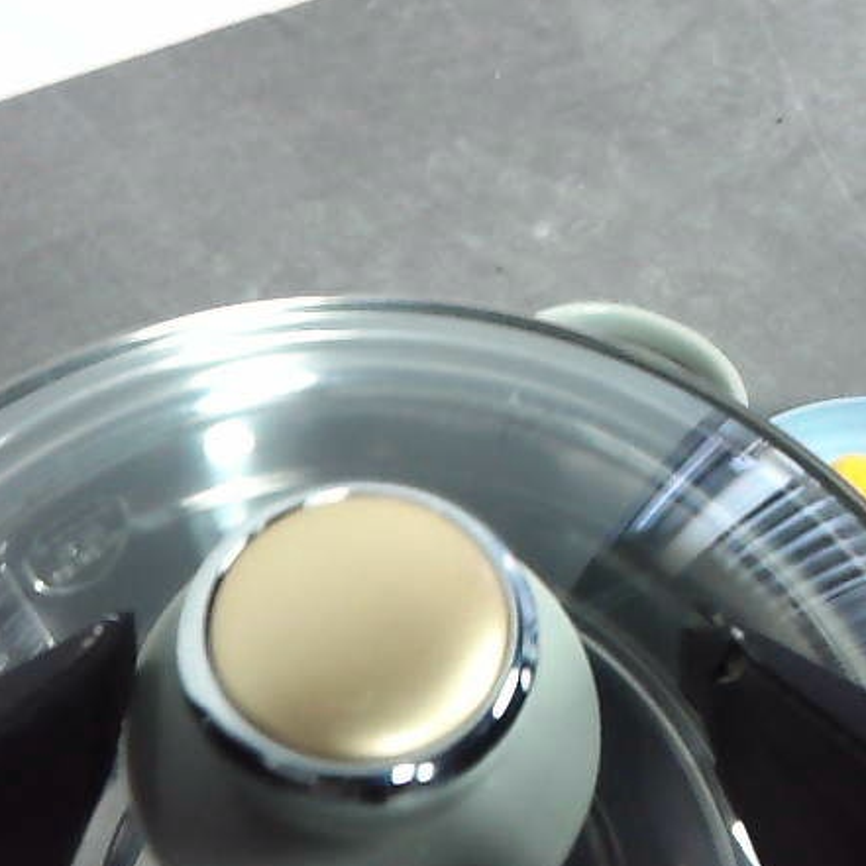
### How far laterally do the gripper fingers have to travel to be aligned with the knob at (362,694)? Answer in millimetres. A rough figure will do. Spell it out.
six millimetres left

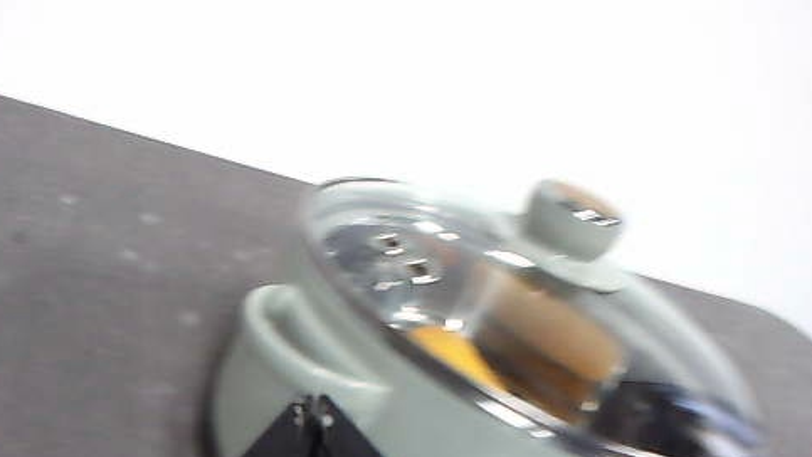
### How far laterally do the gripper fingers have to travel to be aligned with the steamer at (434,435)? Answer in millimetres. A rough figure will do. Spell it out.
forty-five millimetres right

